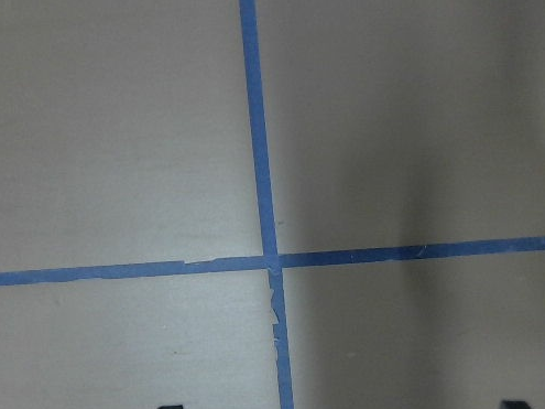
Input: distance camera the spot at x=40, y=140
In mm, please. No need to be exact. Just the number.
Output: 358
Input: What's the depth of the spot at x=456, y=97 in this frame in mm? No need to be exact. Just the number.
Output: 330
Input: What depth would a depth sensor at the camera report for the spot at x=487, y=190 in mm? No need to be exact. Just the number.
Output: 337
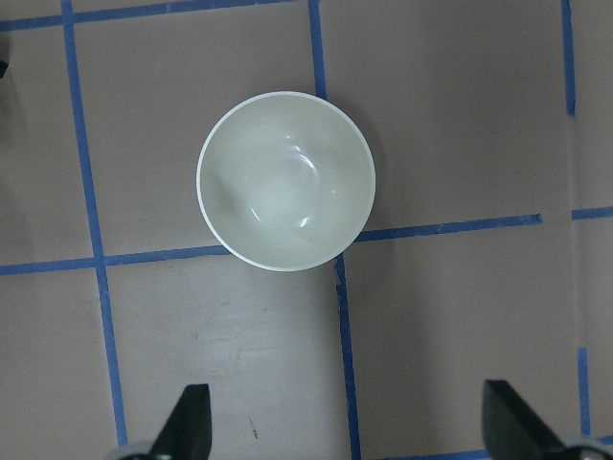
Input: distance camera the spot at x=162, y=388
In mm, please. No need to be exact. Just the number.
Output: 456
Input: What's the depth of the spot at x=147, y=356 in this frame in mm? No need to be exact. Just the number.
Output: 453
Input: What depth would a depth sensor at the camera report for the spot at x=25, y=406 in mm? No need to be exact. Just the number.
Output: 457
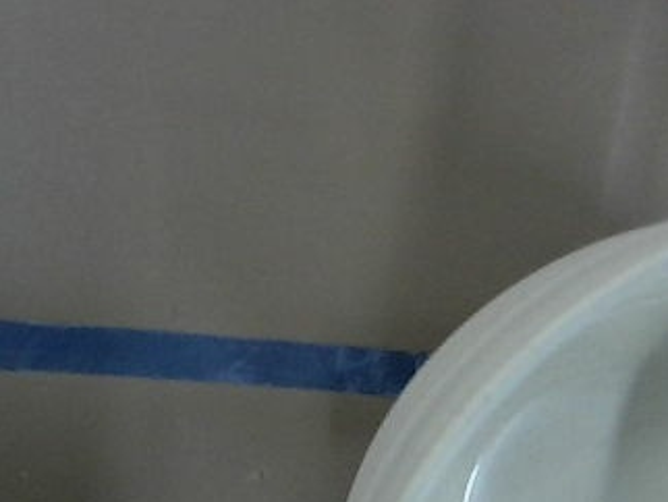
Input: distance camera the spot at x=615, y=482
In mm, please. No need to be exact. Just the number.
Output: 199
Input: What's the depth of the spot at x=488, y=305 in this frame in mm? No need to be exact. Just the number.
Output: 187
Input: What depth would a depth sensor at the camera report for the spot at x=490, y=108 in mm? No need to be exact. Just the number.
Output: 197
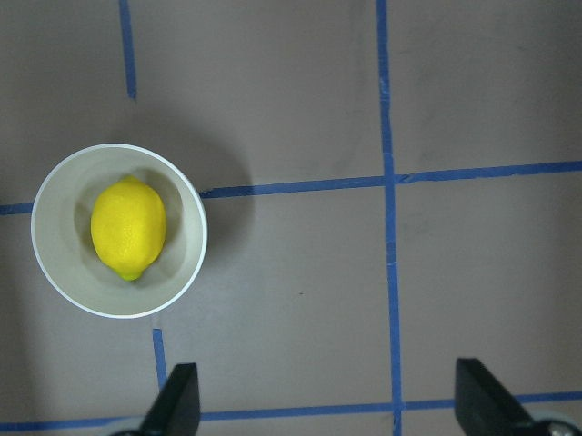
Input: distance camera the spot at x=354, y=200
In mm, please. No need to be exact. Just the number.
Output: 418
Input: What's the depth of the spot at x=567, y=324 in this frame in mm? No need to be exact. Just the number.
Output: 428
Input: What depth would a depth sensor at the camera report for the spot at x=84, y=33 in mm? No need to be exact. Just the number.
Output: 405
